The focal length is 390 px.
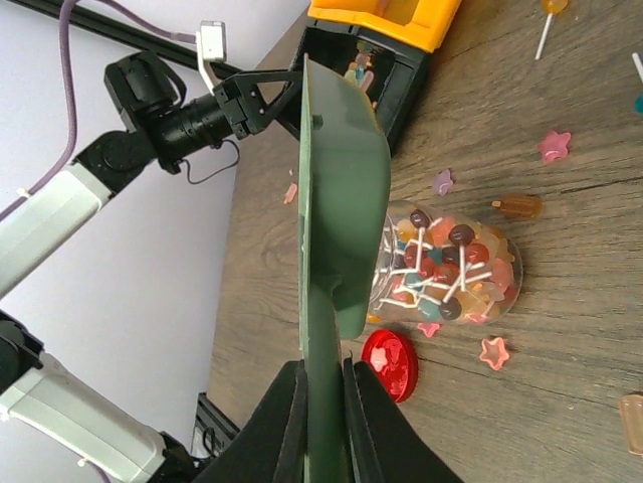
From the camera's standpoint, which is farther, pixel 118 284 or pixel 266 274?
pixel 118 284

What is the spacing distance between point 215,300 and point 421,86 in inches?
25.70

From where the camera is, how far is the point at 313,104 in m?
0.125

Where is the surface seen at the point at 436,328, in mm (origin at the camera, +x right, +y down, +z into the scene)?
(94, 70, 314)

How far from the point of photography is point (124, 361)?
30.08 inches

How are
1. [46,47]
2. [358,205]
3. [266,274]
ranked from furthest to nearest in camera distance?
1. [46,47]
2. [266,274]
3. [358,205]

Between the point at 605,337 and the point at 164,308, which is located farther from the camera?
the point at 164,308

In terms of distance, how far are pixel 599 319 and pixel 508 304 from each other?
0.049 m

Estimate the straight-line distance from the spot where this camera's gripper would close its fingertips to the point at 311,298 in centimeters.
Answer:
2.3

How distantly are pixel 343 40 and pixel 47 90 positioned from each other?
0.625 m

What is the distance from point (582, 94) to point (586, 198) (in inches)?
2.71

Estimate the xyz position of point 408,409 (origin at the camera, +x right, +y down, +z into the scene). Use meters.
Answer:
(0.075, 0.141, 0.329)

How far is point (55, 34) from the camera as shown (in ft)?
2.536

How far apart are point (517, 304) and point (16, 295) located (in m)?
0.788

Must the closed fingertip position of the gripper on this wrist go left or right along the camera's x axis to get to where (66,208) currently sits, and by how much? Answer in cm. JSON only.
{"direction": "left", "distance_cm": 27.7}

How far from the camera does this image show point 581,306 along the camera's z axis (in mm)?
227

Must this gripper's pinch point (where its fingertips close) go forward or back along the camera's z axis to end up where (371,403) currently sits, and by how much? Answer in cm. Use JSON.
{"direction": "back", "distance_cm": 2.5}

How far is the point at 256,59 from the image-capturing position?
876 millimetres

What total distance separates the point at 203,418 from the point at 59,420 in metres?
0.382

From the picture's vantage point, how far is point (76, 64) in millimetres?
786

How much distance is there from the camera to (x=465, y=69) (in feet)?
1.091

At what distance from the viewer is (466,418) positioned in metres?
0.279

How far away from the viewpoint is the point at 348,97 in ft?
0.443

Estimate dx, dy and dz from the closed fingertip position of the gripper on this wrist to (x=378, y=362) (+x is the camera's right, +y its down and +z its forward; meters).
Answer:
(0.053, 0.077, 0.266)

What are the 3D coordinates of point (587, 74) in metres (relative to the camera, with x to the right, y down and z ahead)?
(0.169, -0.105, 0.244)

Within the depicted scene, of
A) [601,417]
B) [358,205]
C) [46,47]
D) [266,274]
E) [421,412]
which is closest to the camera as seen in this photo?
[358,205]

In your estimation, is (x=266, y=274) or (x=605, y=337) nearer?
(x=605, y=337)
